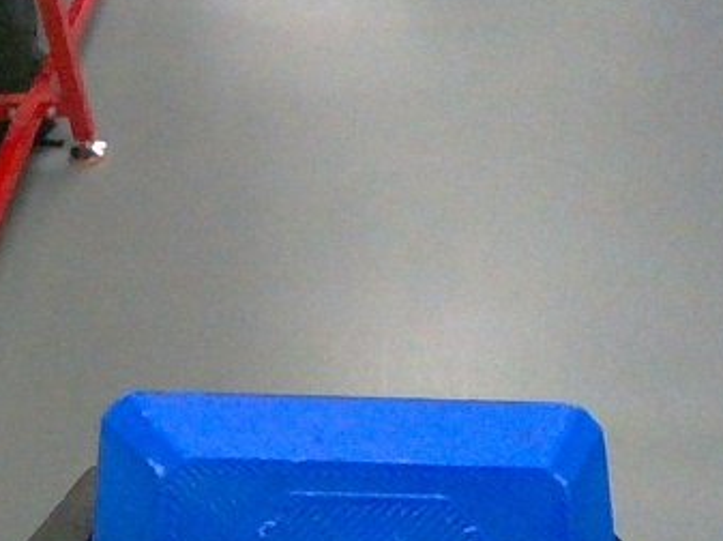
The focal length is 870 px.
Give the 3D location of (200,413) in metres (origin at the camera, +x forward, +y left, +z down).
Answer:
(0.072, 0.014, 0.012)

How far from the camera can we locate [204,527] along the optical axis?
0.210 feet

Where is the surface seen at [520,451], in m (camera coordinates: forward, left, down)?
(0.070, -0.012, 0.014)

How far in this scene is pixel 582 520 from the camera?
2.78 inches

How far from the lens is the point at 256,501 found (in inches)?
2.57

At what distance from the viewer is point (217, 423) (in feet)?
0.23

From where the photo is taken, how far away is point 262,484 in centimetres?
6.6

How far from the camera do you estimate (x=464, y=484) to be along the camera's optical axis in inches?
2.67

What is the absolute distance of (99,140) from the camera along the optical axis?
6.289 feet

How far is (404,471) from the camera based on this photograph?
0.220ft

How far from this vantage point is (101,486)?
0.07 m

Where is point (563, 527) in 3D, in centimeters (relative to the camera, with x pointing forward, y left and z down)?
(6.9, -1.5, 2.0)
